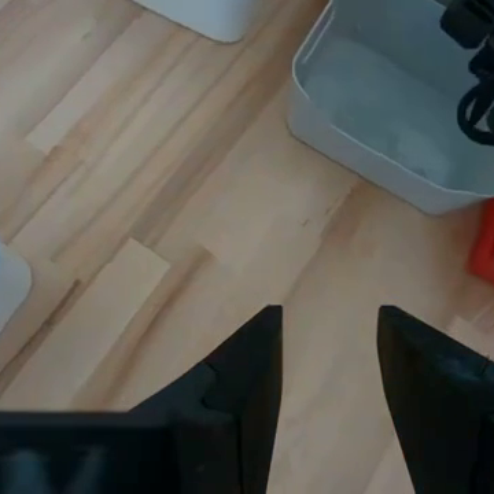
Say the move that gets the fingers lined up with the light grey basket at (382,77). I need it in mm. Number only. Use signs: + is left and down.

-74, -67

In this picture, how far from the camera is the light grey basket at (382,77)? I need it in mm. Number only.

438

